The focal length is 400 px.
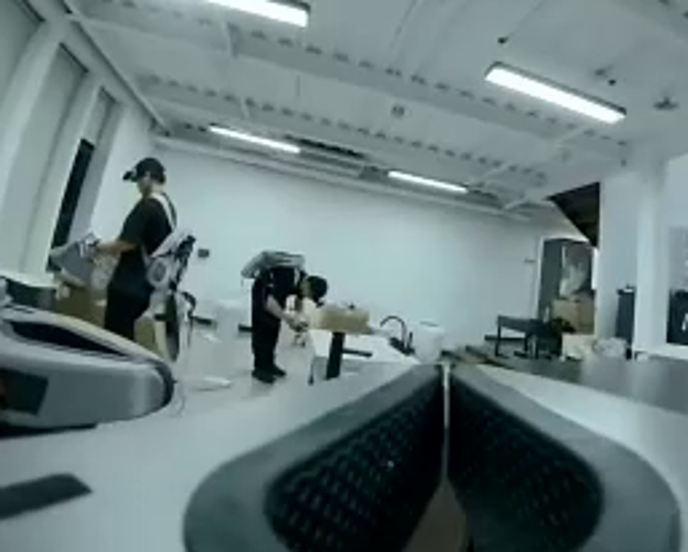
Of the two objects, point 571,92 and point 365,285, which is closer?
point 571,92

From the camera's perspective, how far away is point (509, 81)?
2.186m

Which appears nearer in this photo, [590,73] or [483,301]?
[590,73]

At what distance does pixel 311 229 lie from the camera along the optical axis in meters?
4.647

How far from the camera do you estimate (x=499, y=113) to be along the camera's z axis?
318.0 centimetres

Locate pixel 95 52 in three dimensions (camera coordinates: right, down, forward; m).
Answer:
(-2.534, -1.942, 3.416)

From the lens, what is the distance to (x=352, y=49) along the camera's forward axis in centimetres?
284.2

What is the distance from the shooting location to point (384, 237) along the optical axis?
454.8 cm

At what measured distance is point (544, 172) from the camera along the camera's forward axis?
3.904 metres

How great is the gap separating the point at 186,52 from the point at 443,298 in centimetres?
363.2

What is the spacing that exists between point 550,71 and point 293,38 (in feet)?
6.695

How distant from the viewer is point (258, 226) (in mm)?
4699

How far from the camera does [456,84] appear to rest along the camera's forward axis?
2.985 m

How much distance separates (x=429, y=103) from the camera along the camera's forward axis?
3151 millimetres

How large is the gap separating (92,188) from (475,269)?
4.412 meters

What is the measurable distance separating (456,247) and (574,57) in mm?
2559

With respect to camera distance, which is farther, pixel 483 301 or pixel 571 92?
pixel 483 301

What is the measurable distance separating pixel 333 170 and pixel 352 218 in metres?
0.587

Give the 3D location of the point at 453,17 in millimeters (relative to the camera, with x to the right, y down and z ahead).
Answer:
(632, -1619, 2123)

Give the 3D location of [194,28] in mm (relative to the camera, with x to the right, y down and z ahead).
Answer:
(-1318, -1884, 2895)

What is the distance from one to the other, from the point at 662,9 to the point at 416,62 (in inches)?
73.31
